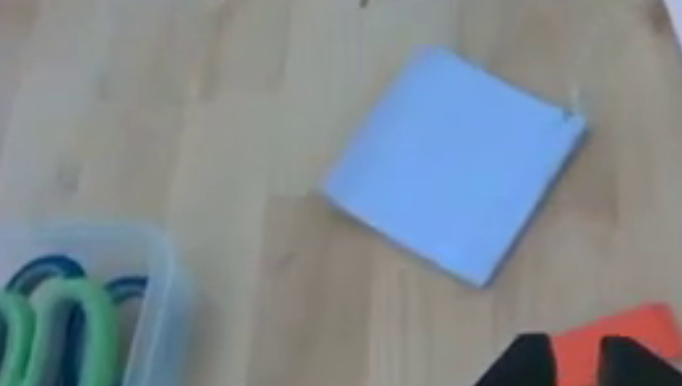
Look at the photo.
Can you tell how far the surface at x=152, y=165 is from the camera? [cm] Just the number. 38.6
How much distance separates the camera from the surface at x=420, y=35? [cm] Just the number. 36.2
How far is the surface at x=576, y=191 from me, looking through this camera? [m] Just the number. 0.303
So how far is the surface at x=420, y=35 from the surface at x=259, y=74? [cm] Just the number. 7.4
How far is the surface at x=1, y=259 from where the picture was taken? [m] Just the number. 0.359
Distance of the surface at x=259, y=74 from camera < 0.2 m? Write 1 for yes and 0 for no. 0
